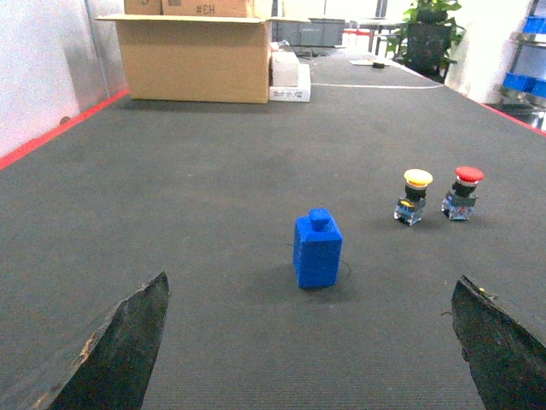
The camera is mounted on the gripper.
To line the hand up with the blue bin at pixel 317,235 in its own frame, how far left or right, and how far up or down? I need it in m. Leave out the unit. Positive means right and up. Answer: (0.03, -0.14)
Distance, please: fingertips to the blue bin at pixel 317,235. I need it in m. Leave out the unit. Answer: 0.28
